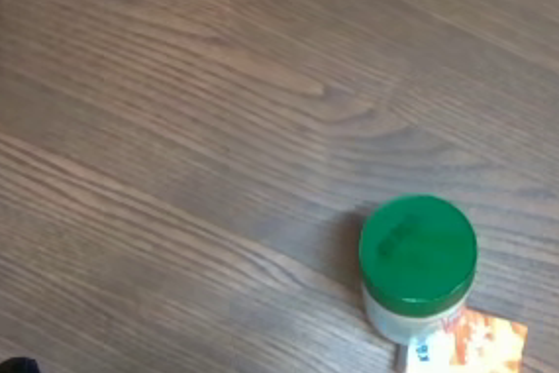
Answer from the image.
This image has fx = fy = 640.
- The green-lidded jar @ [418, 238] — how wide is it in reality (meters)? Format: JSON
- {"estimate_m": 0.06}
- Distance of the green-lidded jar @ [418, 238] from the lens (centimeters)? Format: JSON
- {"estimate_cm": 35}
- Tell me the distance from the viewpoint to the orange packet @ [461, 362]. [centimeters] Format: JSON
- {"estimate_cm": 40}
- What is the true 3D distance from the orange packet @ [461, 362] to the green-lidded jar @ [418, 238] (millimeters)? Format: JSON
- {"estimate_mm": 102}
